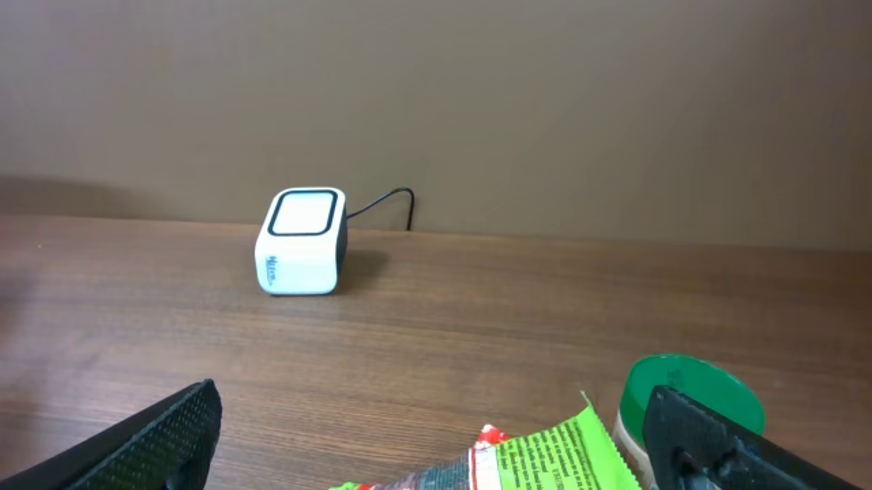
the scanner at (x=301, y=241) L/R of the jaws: Left.
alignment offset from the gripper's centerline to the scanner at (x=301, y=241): Left by 144mm; down by 127mm.
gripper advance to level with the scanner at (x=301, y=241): 367mm.
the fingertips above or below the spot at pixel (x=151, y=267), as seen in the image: Below.
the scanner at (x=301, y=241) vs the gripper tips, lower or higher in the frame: Higher.
